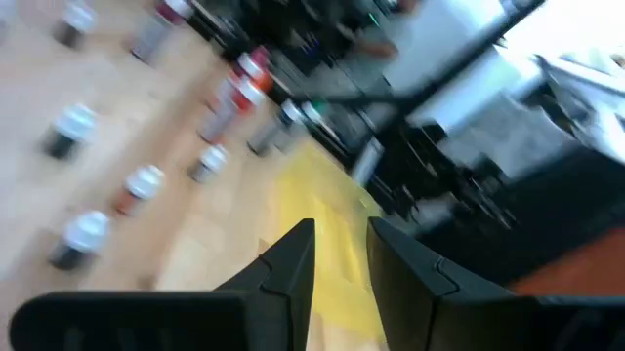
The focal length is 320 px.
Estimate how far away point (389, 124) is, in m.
0.74
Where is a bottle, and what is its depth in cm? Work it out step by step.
Pixel: (144, 181)
Edges: (117, 210), (158, 169)
Size in the image = sqrt((158 - 117)^2 + (210 - 169)^2) = 58 px
Actual size ≈ 4.6 cm
Depth = focal length * actual size / size in the image = 320 * 4.6 / 58 = 25.4 cm
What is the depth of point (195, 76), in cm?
48.6
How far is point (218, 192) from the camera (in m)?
0.35
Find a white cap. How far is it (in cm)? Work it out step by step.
Pixel: (88, 229)
Edges: (80, 251), (92, 212)
Size in the image = sqrt((92 - 80)^2 + (251 - 212)^2) = 41 px
Actual size ≈ 2.5 cm
Depth = focal length * actual size / size in the image = 320 * 2.5 / 41 = 19.5 cm
